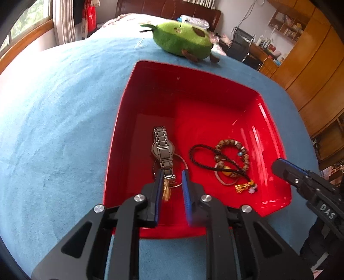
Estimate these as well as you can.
| which farther the metal watch at pixel (162, 148) vs the red tray at pixel (120, 120) | the metal watch |
| which farther the green avocado plush toy at pixel (183, 43) vs the gold tassel at pixel (244, 187) | the green avocado plush toy |
| which farther the surface at (73, 57) vs the surface at (130, 209) | the surface at (73, 57) |
| which farther the surface at (168, 168) vs the surface at (98, 40) | the surface at (98, 40) |
| which farther the surface at (160, 188) vs the surface at (177, 117) | the surface at (177, 117) |
